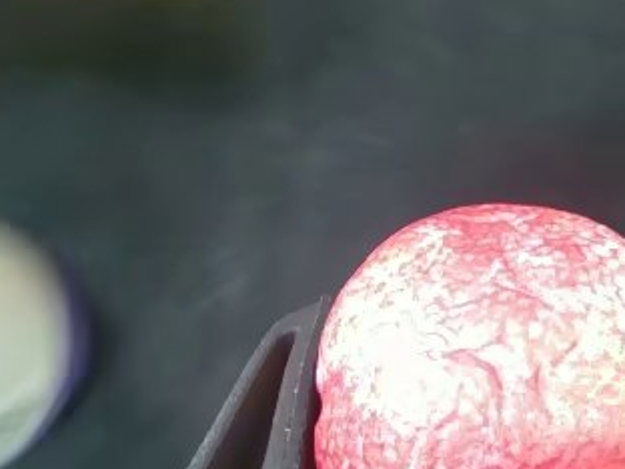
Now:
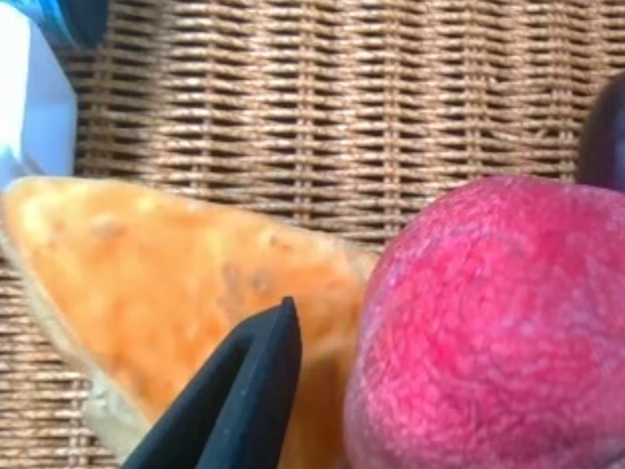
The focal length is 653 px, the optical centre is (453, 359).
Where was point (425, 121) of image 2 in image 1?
out of view
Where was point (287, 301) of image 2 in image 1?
moved
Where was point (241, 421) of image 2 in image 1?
on the gripper
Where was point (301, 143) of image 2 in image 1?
out of view
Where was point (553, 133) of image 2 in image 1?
out of view
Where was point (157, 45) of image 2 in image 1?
out of view
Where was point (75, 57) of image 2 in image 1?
out of view
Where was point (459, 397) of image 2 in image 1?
moved
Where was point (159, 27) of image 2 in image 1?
out of view
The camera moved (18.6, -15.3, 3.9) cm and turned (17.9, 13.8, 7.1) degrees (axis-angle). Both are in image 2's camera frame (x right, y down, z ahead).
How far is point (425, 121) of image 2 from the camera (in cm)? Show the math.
Same point in image 1: out of view, so can't triangulate
Depth by eye ≈ 21.3 cm
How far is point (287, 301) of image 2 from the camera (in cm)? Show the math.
Same point in image 1: it moved, so can't triangulate
Depth by eye ≈ 12.4 cm
